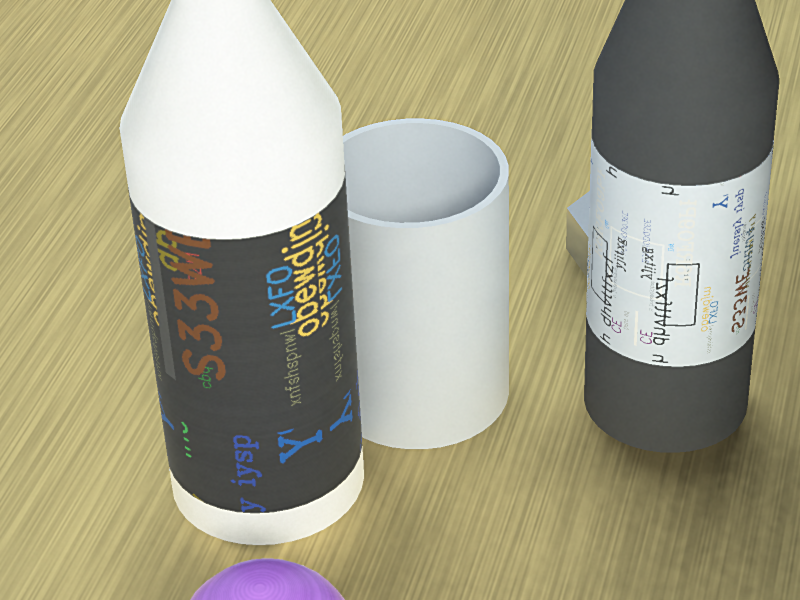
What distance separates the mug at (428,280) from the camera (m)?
0.651 m
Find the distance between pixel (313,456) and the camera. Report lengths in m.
0.645 m
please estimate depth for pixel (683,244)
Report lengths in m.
0.635 m
